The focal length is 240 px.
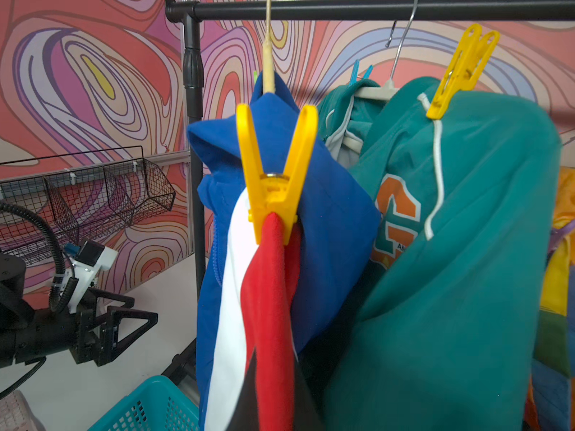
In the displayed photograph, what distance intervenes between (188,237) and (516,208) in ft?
3.328

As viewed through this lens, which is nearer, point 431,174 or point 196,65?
point 431,174

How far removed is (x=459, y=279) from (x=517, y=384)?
0.217 feet

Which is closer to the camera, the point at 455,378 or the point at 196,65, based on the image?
the point at 455,378

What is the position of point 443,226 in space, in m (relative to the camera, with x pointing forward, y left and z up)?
(0.159, -0.097, -0.007)

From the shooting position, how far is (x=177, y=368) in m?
0.546

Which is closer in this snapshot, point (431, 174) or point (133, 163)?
point (431, 174)

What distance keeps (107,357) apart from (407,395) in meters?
0.355

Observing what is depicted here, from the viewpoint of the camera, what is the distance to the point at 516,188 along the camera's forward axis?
0.436 feet

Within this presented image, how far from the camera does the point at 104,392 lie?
50.6 cm

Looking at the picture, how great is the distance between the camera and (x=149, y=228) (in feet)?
2.663

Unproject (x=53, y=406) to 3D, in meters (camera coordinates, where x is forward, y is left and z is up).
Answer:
(0.468, 0.487, -0.370)

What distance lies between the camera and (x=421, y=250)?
0.169 m

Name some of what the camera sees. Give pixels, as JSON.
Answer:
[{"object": "yellow clothespin", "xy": [276, 186]}]

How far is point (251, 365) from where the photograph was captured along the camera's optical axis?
6.8cm

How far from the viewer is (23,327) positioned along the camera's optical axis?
10.60 inches

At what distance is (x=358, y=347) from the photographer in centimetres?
18.3

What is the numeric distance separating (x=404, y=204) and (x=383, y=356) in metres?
0.113
